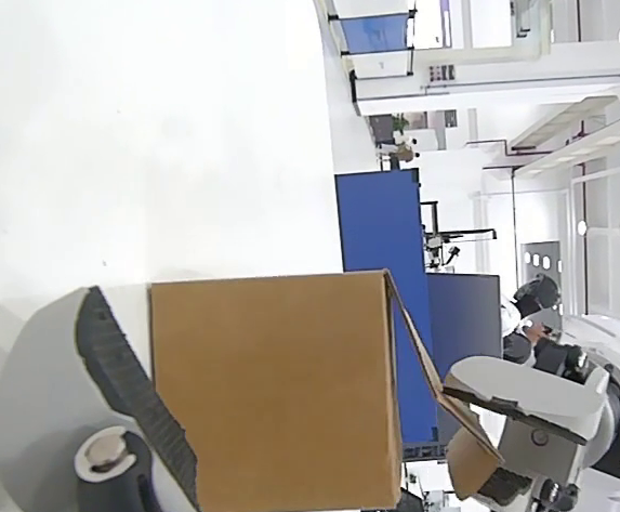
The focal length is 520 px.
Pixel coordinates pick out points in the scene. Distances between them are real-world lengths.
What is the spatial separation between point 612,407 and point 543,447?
0.073 metres

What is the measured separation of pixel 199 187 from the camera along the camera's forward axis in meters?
0.246

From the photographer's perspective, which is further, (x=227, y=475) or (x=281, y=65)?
(x=281, y=65)

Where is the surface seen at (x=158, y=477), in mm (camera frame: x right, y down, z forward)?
(-24, 35, 84)

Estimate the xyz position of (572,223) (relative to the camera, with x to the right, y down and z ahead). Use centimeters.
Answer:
(375.0, -49.9, 698.8)

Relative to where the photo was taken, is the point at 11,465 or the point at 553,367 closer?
the point at 11,465

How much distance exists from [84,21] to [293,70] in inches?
13.21

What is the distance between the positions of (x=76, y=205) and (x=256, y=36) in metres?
0.256

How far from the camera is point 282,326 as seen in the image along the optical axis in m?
0.173

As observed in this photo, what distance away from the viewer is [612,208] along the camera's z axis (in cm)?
683.2

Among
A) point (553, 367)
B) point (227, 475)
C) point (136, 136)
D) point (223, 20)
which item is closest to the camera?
point (227, 475)

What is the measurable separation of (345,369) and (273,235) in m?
0.210

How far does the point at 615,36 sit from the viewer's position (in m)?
6.045

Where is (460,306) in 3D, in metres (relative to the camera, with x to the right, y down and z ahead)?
(0.351, 0.118, 1.179)

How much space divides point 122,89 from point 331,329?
0.105 m

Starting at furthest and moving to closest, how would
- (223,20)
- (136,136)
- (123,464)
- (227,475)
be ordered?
(223,20), (136,136), (227,475), (123,464)

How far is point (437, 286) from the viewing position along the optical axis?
47.31 inches

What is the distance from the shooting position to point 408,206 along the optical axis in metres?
1.096

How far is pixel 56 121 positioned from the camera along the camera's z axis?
0.151 metres

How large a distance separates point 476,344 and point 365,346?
3.590 feet

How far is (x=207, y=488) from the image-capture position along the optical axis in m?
0.174

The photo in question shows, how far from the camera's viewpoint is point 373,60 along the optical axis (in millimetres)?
6690

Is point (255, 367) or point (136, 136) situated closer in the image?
point (255, 367)
